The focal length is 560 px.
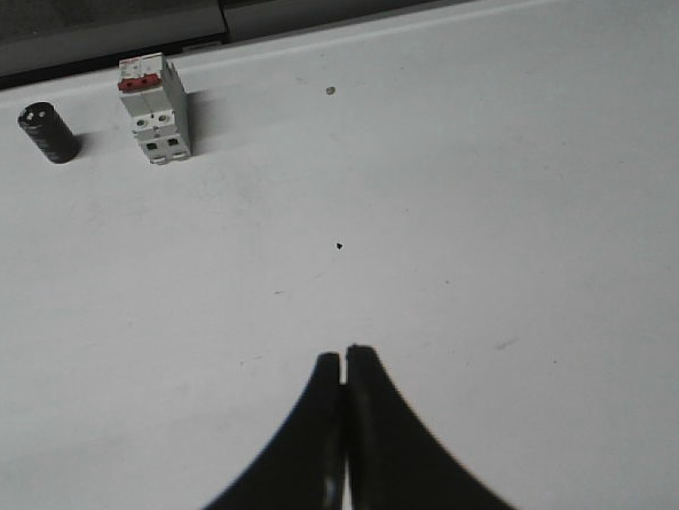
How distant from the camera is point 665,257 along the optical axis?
0.393 m

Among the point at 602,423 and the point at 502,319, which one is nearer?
the point at 602,423

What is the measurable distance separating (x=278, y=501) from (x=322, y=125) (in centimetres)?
44.8

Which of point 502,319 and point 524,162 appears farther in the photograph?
point 524,162

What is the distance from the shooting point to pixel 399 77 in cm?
51.1

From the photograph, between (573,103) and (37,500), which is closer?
(37,500)

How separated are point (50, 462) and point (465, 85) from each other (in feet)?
1.405

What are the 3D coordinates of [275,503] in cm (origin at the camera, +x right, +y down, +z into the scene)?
(-0.7, 2.8, 6.6)

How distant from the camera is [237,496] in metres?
0.068

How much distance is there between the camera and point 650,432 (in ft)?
1.102

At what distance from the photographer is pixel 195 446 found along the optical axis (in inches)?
14.14

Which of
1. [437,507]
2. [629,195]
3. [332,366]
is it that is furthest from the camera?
[629,195]

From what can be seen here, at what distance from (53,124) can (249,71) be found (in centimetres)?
17.7

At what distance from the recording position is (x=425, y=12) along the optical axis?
0.555 m

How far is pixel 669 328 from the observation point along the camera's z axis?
367 millimetres

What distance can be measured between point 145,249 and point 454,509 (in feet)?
1.353

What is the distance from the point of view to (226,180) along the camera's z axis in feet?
1.539

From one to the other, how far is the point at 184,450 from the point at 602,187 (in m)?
0.350

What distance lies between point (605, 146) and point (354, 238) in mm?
214

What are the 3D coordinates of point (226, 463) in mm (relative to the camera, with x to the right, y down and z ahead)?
(-70, 128, 352)

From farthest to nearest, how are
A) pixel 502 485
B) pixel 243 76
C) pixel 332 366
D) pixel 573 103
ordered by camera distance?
pixel 243 76, pixel 573 103, pixel 502 485, pixel 332 366

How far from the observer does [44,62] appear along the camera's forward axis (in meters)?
0.543

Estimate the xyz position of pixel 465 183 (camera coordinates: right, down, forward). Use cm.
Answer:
(9.9, -5.6, 44.3)
